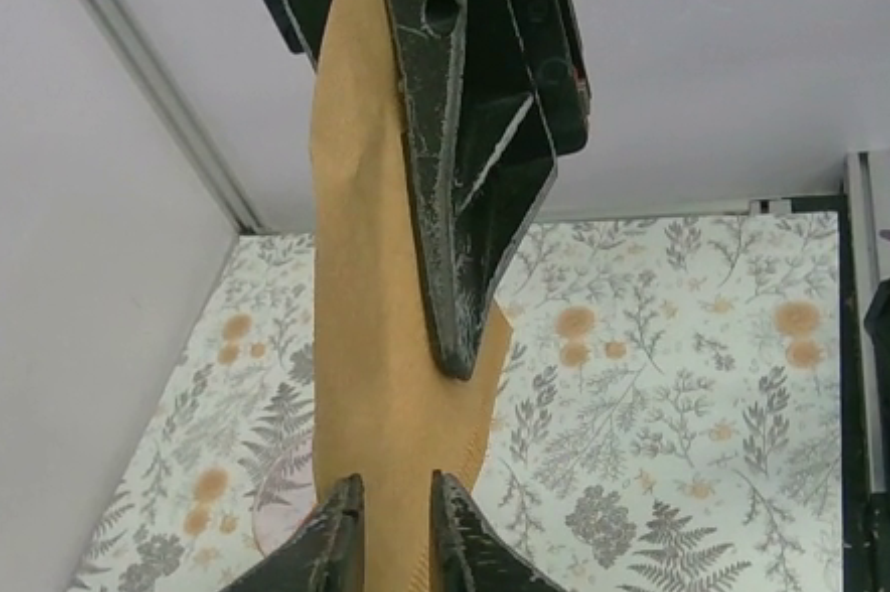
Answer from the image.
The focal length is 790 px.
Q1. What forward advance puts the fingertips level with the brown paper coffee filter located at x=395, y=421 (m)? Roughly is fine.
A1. Approx. 0.02 metres.

